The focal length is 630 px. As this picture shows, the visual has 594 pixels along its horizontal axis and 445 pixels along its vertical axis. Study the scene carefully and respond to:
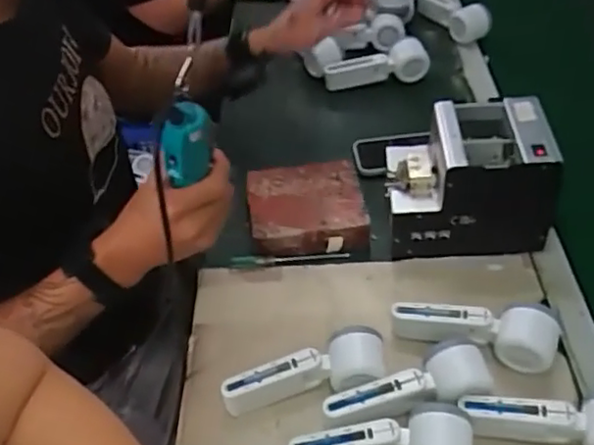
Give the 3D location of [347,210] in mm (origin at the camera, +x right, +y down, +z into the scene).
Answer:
(62, -15, 776)

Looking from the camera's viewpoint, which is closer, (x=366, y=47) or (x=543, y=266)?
(x=543, y=266)

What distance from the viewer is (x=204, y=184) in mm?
570

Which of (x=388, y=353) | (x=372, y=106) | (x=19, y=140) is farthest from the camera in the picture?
(x=372, y=106)

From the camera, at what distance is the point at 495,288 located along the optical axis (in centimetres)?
72.1

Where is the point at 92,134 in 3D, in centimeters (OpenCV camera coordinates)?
(-23.0, -9.9, 71.4)

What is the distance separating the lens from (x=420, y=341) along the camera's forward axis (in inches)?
26.87

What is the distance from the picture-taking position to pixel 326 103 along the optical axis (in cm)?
101.4

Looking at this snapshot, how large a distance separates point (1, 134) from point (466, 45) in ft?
2.47

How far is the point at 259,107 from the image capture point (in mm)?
964

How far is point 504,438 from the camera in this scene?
0.60 m

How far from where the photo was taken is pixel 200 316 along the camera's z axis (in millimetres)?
724

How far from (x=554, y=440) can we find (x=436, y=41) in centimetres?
71.9

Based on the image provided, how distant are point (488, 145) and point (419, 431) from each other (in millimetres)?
325

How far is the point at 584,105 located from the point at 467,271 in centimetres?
53.5

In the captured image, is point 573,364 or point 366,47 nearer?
point 573,364

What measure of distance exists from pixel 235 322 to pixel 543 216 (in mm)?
364

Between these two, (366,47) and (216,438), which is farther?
(366,47)

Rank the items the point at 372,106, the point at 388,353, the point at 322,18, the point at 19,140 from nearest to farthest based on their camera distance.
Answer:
the point at 19,140, the point at 388,353, the point at 322,18, the point at 372,106

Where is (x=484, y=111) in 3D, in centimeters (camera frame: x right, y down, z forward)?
(22.0, -13.0, 74.1)

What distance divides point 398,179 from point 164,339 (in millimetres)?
371

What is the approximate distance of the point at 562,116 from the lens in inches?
44.14

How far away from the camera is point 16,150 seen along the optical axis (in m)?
0.63
